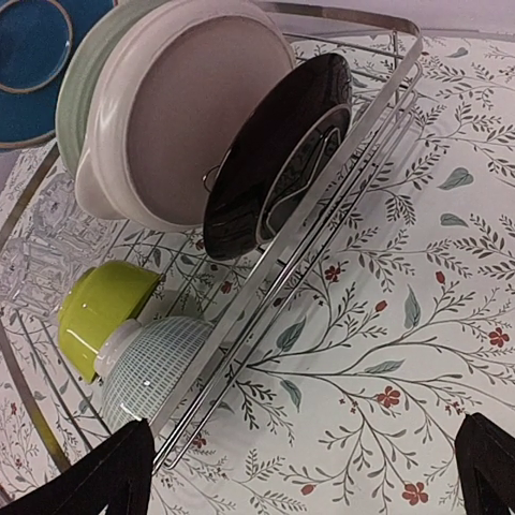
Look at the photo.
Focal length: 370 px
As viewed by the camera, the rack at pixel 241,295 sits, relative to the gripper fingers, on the left.
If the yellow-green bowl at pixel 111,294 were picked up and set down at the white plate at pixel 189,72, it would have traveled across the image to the right.
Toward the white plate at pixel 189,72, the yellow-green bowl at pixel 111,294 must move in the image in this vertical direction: up.
